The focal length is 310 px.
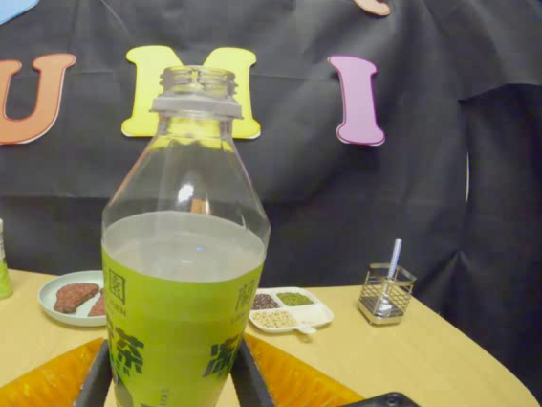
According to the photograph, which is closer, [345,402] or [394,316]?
[345,402]

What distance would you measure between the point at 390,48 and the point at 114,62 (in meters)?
0.83

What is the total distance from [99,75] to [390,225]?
36.52 inches

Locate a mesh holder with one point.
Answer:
(384, 296)

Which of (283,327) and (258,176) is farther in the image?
(258,176)

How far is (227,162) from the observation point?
102mm

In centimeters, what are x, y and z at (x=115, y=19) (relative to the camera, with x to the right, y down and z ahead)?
(-35.9, -58.3, 60.6)

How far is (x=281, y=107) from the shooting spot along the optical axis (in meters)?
0.76

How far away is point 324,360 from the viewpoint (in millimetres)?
391

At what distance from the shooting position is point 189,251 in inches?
3.47

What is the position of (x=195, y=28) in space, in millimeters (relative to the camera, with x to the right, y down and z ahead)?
(-154, -533, 672)

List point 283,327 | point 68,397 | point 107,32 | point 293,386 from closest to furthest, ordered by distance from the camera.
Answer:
1. point 68,397
2. point 293,386
3. point 283,327
4. point 107,32

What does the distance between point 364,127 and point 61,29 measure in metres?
0.89

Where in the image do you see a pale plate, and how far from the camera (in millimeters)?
(49, 301), 394 millimeters

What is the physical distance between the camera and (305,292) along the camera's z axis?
0.60m

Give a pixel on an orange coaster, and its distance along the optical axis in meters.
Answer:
[43, 386], 0.069 meters

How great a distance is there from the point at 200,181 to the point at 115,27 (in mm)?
825

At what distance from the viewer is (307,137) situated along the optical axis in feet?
2.55

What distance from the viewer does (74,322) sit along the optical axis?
14.05 inches

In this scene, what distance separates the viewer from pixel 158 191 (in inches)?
3.59
